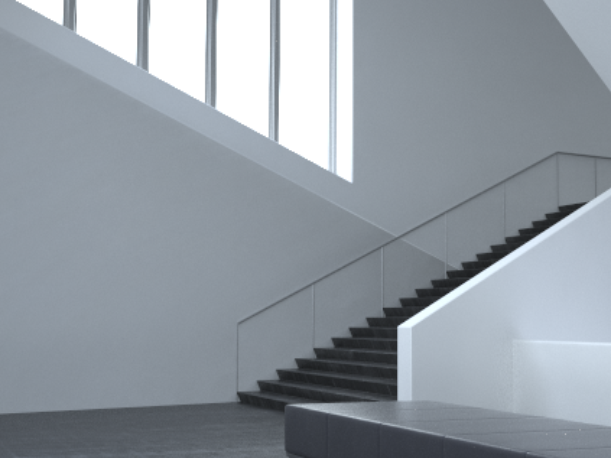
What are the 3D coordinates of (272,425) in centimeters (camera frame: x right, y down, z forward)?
(-41, 249, 1650)

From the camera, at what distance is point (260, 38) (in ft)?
73.4

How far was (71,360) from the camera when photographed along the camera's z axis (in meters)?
19.4

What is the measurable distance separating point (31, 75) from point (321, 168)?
540 centimetres

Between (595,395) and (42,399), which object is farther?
(42,399)

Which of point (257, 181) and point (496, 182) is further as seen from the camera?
point (496, 182)

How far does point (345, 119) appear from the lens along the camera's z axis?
74.9 ft

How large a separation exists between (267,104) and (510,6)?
19.3ft

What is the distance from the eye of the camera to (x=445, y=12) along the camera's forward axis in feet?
79.0

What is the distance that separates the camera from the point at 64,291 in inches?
764

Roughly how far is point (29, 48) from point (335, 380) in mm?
6689

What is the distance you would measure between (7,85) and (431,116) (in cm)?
816

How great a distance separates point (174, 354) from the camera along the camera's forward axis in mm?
20399

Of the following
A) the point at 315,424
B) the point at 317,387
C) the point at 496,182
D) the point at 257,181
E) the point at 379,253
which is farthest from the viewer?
the point at 496,182

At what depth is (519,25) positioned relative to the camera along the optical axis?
25195 mm

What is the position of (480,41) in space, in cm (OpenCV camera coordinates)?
(339, -364, 2455)

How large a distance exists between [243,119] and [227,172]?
137cm

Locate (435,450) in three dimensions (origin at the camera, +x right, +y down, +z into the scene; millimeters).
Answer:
(909, 1536, 8965)

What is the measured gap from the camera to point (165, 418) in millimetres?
17779

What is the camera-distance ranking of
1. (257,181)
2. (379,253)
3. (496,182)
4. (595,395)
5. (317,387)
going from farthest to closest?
(496,182) > (379,253) > (257,181) > (317,387) > (595,395)

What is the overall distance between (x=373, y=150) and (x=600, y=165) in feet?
19.7

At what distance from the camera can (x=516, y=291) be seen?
16.0 metres

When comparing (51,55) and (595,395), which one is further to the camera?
(51,55)
